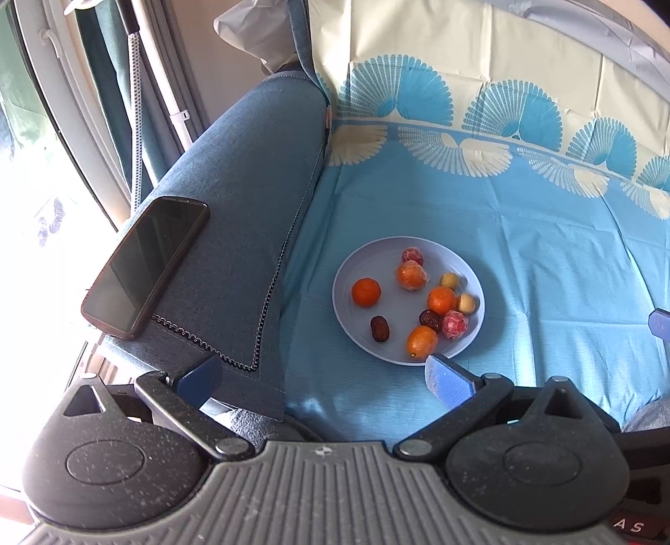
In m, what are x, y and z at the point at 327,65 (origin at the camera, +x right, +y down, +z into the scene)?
(0.003, -0.468, 0.564)

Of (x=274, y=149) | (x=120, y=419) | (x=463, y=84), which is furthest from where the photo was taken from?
(x=463, y=84)

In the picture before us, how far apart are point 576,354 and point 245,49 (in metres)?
0.856

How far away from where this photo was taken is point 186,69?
2.448 ft

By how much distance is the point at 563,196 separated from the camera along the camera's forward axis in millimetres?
498

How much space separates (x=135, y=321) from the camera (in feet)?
0.726

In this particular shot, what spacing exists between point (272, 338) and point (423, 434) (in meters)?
0.300

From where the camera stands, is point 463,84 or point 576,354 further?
point 463,84

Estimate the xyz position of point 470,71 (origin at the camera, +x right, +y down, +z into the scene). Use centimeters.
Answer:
(31.2, -45.2, 50.9)

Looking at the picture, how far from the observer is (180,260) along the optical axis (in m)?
0.265

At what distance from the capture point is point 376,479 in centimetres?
5.1

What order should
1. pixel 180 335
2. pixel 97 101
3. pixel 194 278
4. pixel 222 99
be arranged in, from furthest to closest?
pixel 222 99
pixel 97 101
pixel 194 278
pixel 180 335

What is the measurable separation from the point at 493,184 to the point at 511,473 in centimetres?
61.3

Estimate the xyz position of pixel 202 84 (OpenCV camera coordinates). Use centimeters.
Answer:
(-40.2, -63.6, 81.2)

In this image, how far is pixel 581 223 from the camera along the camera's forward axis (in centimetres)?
45.1

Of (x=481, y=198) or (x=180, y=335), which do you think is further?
(x=481, y=198)

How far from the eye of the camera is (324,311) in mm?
387

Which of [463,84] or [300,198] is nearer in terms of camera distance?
[300,198]

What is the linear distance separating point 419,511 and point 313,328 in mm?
333

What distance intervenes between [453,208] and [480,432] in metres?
0.506

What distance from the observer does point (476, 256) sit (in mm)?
436

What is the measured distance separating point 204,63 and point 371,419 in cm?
103.9

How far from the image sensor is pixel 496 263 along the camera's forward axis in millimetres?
422
